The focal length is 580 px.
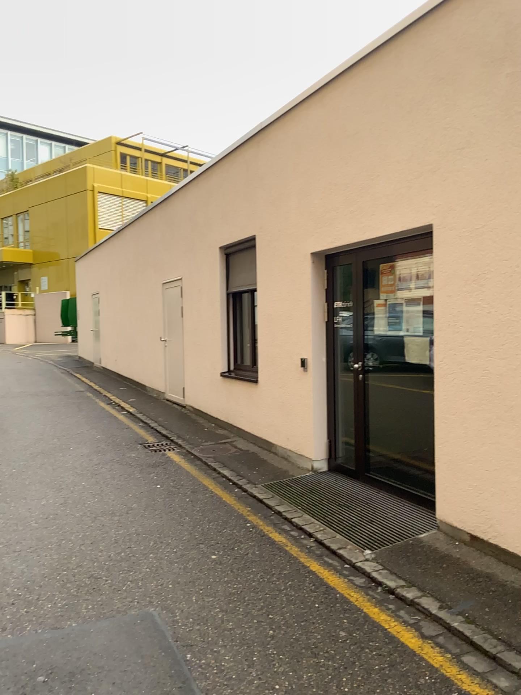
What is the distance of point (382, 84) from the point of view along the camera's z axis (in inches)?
181

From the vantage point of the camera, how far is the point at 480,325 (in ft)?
12.3

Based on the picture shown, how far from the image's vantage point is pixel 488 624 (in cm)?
297

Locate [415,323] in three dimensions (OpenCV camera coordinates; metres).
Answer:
(1.25, -0.14, 4.63)

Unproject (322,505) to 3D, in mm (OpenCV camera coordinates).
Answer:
(524, 1360, 4746)

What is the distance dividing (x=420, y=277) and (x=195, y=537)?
8.60 feet

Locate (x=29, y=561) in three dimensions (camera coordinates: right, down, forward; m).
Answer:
(-1.44, 1.39, 3.60)

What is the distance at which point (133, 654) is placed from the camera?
2684 mm

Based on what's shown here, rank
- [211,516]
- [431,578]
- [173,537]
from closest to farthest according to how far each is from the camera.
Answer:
1. [431,578]
2. [173,537]
3. [211,516]

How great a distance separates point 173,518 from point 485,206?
321 cm

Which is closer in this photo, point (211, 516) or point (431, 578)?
point (431, 578)

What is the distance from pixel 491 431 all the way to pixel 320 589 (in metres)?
1.47

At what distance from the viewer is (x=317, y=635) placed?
292 cm

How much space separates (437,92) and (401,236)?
107 centimetres

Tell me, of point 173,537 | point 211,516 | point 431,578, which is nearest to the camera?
point 431,578

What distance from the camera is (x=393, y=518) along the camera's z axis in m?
4.33

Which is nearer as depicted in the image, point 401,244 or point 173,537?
point 173,537

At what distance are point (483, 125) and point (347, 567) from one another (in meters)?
2.95

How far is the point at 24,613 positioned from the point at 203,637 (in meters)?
0.96

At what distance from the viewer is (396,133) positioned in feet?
14.7

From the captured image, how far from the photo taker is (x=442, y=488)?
403 cm

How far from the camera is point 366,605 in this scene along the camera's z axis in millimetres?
3180

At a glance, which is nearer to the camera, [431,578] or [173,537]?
[431,578]
